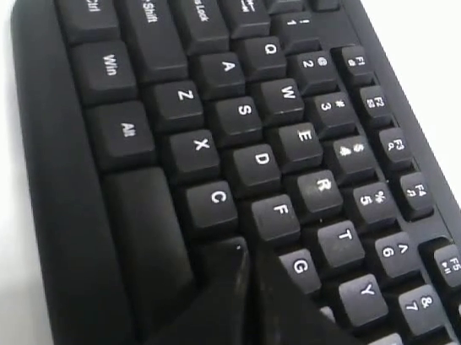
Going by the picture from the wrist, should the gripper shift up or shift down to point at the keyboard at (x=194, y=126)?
Up.
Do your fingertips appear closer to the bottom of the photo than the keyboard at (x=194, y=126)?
Yes.
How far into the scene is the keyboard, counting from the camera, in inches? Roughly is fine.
6 inches.
